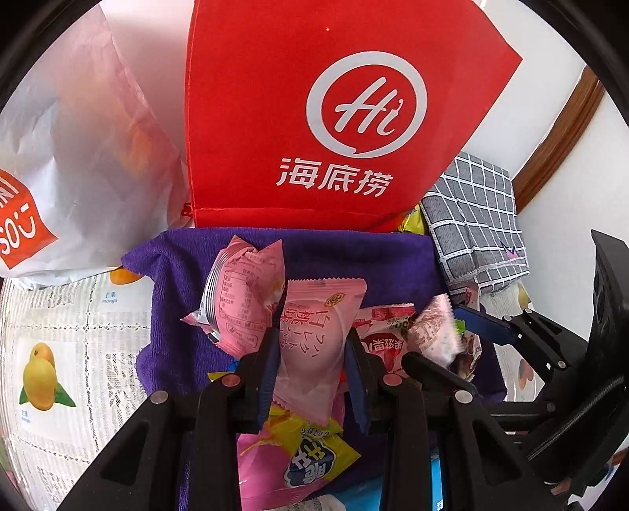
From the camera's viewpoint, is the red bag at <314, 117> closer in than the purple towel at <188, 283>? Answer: yes
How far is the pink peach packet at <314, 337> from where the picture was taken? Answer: In this image, the depth of the pink peach packet at <314, 337> is roughly 11.4cm.
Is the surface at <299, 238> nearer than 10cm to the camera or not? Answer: no
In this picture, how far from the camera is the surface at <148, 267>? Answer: The picture puts the surface at <148, 267> at a depth of 15.9cm.
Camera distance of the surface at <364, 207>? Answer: The surface at <364, 207> is at a depth of 21.9cm.
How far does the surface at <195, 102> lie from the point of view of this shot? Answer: The surface at <195, 102> has a depth from the camera of 9.9cm.
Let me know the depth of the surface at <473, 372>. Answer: The depth of the surface at <473, 372> is 21.1cm.
